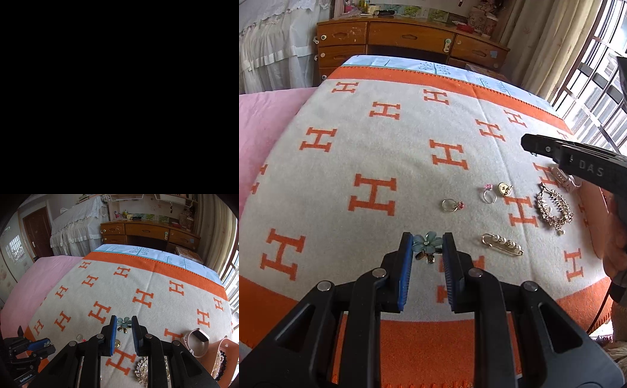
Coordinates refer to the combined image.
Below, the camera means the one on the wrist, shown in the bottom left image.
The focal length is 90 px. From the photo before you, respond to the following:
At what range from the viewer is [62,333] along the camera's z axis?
0.569 feet

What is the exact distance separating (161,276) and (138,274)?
71mm

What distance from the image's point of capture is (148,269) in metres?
0.285

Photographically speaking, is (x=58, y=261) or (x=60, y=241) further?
(x=60, y=241)

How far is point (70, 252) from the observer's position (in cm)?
127.4

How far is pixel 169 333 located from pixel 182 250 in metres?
0.778

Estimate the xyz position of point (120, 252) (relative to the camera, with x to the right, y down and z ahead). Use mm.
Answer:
(-15, -200, 382)

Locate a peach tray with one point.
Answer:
[223, 349]

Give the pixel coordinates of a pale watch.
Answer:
(197, 339)

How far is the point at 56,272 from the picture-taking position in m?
0.595

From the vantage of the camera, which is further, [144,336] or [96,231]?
[96,231]

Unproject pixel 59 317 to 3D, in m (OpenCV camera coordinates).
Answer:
(-0.173, 0.056, 0.202)

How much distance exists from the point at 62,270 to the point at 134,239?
871 millimetres

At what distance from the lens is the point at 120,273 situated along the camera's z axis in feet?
0.924

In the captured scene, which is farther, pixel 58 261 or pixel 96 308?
pixel 58 261

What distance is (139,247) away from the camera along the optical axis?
0.407 metres

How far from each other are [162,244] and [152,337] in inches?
41.94

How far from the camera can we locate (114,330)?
0.091m

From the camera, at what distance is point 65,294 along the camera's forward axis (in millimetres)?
250

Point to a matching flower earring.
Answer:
(124, 322)
